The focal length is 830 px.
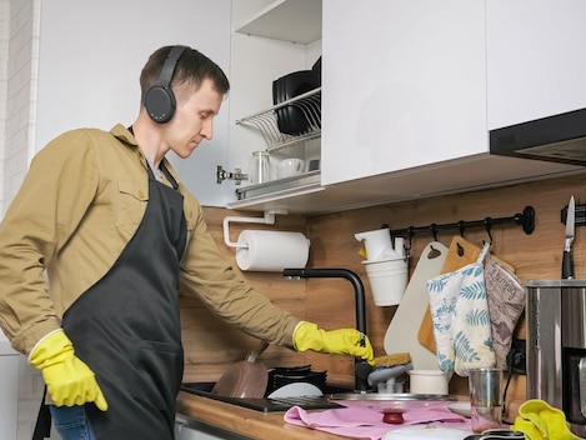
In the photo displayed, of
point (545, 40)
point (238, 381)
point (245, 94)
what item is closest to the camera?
point (545, 40)

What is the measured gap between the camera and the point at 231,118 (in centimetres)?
268

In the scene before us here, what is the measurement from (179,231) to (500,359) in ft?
2.73

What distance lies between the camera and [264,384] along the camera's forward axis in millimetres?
2208

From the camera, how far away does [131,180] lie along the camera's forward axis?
1.94 m

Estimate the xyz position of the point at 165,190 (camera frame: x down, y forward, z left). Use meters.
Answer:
(-0.07, 2.02, 0.31)

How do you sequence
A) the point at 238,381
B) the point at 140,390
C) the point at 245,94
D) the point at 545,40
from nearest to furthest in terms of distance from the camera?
the point at 545,40 < the point at 140,390 < the point at 238,381 < the point at 245,94

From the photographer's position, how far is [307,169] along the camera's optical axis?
8.20ft

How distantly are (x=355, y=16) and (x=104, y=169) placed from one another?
72 cm

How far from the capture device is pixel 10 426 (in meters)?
2.36

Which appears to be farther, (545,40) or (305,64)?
(305,64)

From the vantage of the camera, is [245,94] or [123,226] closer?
[123,226]

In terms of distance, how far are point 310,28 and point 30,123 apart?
94 cm

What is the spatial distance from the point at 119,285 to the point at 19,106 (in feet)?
3.12

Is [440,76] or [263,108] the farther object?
[263,108]

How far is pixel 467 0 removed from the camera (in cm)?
169

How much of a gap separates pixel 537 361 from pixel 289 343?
2.62ft

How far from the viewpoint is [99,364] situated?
181cm

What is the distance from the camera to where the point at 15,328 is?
1690 millimetres

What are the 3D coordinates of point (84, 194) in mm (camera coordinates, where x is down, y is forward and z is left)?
(-57, 1852, 467)

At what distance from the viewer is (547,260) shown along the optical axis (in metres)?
1.96

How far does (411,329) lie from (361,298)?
6.6 inches

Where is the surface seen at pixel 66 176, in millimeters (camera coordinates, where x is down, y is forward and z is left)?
(-95, 1821, 498)
